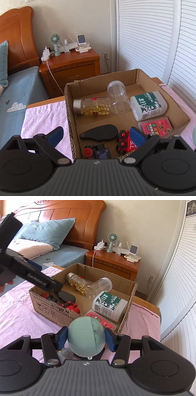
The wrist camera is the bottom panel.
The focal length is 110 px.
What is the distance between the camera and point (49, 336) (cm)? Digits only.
8.7
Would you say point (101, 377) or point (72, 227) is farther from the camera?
point (72, 227)
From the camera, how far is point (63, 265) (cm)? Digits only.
76.5
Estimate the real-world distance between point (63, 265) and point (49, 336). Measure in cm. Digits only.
75.8
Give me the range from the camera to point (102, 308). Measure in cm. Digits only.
28.9
